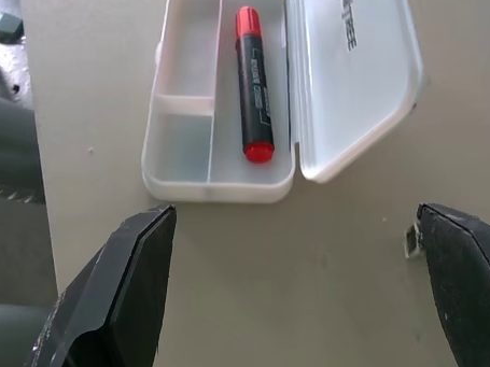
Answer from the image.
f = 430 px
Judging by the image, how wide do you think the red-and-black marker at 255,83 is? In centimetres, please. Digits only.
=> 1.7
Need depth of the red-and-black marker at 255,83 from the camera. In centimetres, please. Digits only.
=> 26.9
